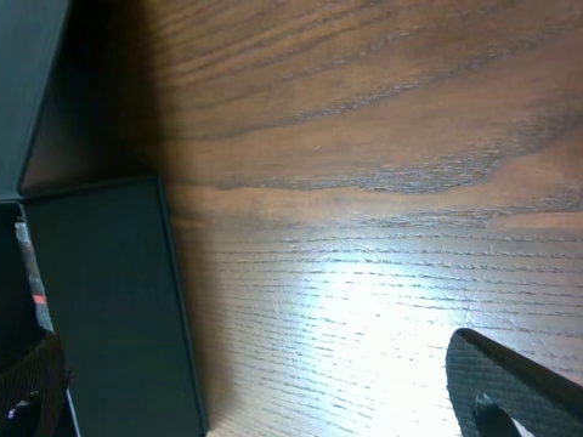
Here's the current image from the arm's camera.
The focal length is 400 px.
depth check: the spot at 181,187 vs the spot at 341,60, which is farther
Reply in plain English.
The farther one is the spot at 181,187.
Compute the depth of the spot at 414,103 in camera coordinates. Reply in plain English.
It's about 14.7cm away.
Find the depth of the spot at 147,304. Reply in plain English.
About 22.1cm.
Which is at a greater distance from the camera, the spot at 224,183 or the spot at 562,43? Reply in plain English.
The spot at 224,183, it's more distant.
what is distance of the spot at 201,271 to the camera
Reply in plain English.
Estimated at 22.8cm.
